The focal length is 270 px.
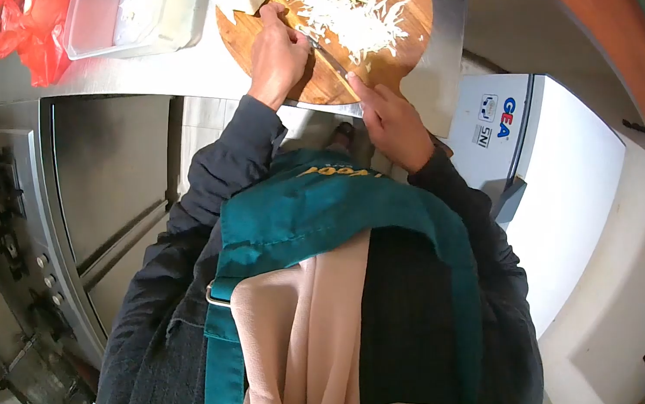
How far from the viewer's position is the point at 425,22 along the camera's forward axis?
30.5 cm

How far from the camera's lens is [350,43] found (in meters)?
0.313

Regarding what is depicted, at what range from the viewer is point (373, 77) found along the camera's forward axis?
1.116ft

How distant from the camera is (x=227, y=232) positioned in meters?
0.209

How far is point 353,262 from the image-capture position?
6.55 inches

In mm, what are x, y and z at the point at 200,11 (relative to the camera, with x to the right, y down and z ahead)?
(-180, -290, 299)

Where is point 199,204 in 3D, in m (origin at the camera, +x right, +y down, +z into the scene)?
(-0.138, 0.004, 0.279)

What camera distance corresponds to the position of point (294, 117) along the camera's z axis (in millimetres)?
1192

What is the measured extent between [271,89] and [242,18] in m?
0.151

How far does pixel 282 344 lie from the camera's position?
0.446ft

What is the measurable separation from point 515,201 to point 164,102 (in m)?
1.242

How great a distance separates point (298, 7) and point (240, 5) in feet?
0.268

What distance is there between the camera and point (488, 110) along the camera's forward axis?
1.809 feet

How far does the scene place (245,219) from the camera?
0.215 metres

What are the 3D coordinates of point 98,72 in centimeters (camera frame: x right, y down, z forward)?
(-40.0, -23.0, 31.0)

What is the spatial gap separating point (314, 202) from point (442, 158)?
0.575ft

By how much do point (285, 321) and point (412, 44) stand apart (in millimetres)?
374
